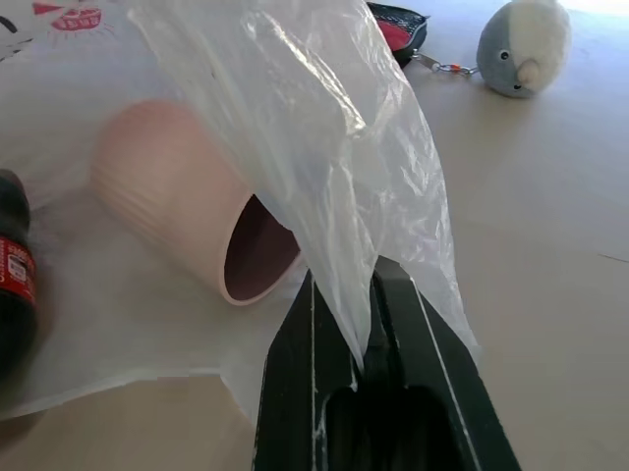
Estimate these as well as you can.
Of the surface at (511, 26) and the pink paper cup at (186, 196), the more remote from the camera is the surface at (511, 26).
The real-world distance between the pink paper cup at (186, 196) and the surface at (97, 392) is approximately 10 cm.
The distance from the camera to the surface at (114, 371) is 18 cm.
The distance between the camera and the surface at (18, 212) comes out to 20 cm.
